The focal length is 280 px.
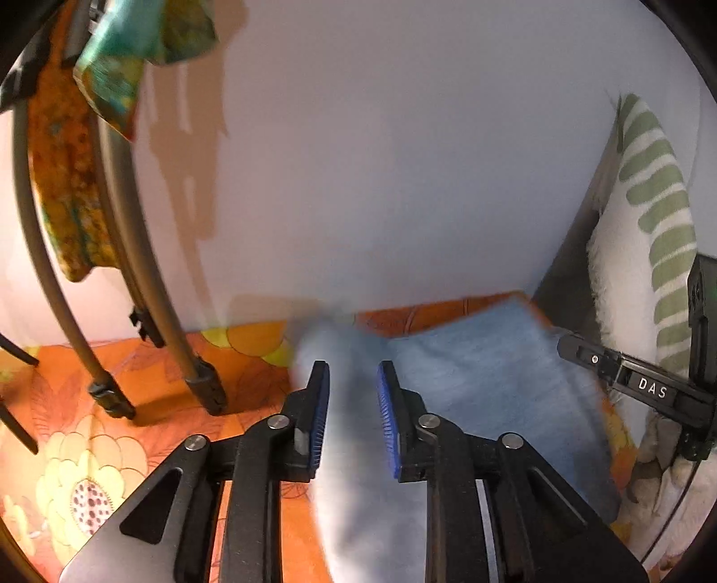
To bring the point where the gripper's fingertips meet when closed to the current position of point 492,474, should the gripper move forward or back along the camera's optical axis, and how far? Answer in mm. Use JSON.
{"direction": "back", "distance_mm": 76}

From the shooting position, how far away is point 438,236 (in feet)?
0.907

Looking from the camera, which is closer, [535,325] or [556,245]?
[535,325]

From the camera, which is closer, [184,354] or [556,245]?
[184,354]

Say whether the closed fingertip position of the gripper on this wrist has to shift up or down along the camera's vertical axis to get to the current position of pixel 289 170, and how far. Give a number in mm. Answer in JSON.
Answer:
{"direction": "up", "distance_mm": 129}

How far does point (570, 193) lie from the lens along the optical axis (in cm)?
29.5

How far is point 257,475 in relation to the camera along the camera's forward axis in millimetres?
51

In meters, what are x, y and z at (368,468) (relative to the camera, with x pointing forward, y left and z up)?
(0.145, -0.009, -0.105)

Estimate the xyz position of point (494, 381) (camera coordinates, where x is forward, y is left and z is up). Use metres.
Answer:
(0.191, -0.111, -0.067)

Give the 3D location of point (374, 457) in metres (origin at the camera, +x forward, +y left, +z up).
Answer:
(0.152, -0.013, -0.100)

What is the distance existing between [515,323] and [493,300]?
144 millimetres

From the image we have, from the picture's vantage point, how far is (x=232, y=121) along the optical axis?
146mm

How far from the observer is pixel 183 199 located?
170mm

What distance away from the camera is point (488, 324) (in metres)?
0.229

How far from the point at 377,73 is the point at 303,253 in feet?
0.539

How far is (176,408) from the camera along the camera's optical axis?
17.7 cm

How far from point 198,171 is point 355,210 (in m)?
0.132

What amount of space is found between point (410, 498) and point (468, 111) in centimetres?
29.6

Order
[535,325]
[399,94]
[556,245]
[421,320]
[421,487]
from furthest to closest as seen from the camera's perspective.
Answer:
1. [556,245]
2. [421,320]
3. [535,325]
4. [399,94]
5. [421,487]

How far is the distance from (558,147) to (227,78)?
0.356 m

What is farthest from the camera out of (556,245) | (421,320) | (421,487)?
(556,245)

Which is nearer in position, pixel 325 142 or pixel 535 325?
pixel 325 142

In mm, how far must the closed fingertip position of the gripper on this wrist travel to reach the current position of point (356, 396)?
62

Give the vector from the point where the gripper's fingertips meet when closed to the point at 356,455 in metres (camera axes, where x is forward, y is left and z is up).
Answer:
(0.021, -0.002, -0.064)

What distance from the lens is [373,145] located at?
0.626ft

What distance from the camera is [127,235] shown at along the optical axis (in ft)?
0.293

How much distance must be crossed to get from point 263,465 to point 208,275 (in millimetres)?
207
